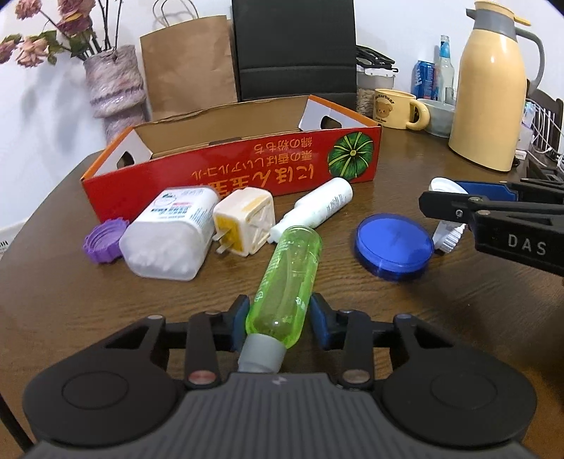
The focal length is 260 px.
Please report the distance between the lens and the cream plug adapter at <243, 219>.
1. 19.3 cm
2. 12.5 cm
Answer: 1.
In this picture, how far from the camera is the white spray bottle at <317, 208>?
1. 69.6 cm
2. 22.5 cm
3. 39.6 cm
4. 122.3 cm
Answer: 2.
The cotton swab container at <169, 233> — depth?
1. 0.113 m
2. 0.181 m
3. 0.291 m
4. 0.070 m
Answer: 2.
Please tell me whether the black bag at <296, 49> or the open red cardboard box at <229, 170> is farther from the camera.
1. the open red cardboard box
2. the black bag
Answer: 2.
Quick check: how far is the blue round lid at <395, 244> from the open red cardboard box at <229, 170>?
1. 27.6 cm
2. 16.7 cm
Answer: 2.
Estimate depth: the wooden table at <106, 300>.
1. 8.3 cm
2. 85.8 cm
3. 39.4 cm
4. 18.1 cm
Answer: 4.
